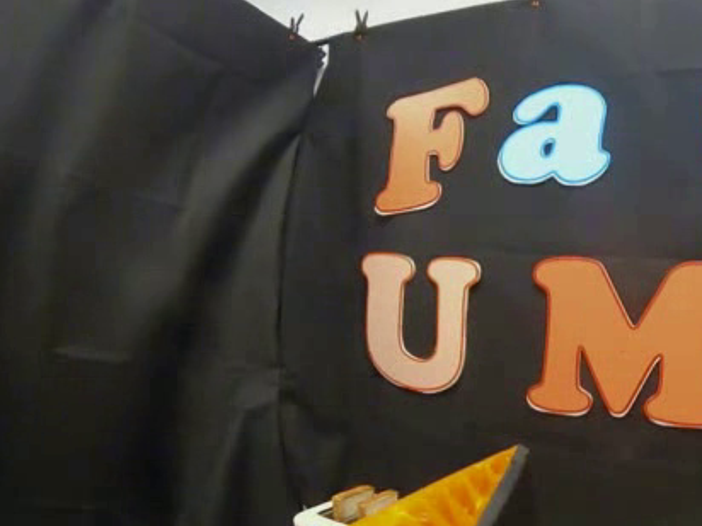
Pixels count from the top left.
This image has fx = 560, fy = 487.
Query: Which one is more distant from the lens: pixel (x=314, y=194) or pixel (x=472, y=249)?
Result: pixel (x=314, y=194)
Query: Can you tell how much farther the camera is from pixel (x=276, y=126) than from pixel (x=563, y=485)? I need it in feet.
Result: 1.9 feet
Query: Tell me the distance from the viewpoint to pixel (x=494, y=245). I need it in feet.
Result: 3.2 feet
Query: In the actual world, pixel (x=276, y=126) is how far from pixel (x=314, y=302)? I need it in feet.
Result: 1.6 feet
